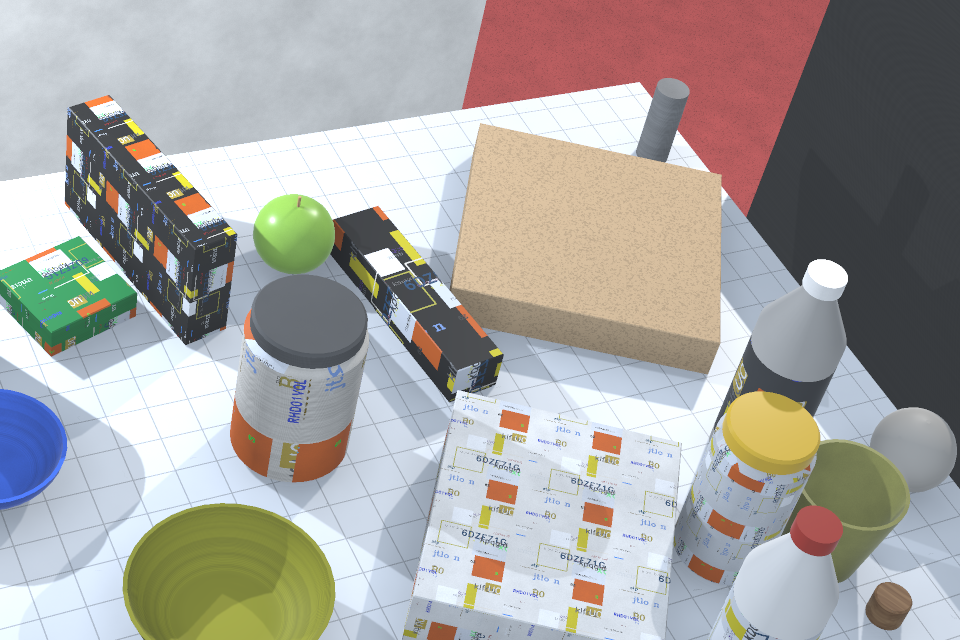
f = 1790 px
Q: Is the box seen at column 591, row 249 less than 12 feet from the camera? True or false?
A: True
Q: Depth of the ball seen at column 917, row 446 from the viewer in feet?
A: 4.5
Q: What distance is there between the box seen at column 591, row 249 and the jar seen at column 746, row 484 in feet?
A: 1.1
